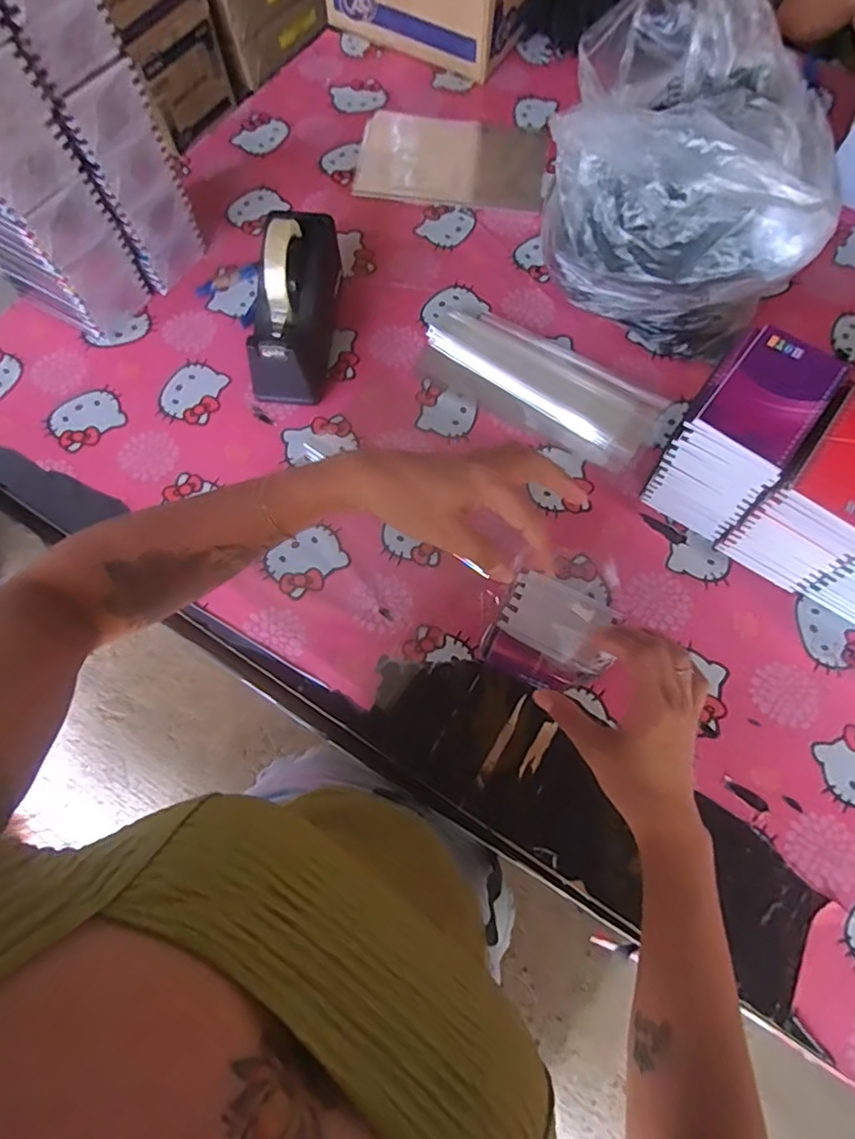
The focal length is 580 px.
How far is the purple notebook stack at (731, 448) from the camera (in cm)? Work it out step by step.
Edge pixels: (803, 343), (681, 525)
Physical size ≈ 21.5 cm
Size in the image = √((803 - 681)² + (525 - 343)²) = 219 px
Depth = focal length · physical size / size in the image = 580 · 21.5 / 219 = 56.9 cm
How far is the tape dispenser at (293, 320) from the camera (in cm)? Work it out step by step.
Edge pixels: (309, 212), (280, 403)
Physical size ≈ 21.8 cm
Size in the image = √((309 - 280)² + (403 - 212)²) = 193 px
Depth = focal length · physical size / size in the image = 580 · 21.8 / 193 = 65.5 cm
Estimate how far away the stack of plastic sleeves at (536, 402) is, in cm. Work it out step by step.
Edge pixels: (428, 327), (663, 445)
Physical size ≈ 31.6 cm
Size in the image = √((663 - 428)² + (445 - 327)²) = 263 px
Depth = focal length · physical size / size in the image = 580 · 31.6 / 263 = 69.7 cm
